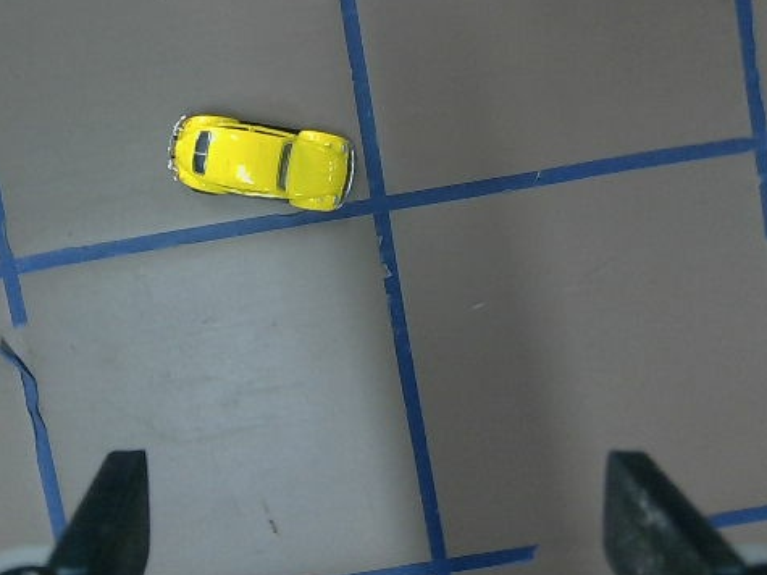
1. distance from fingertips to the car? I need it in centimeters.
29.3 cm
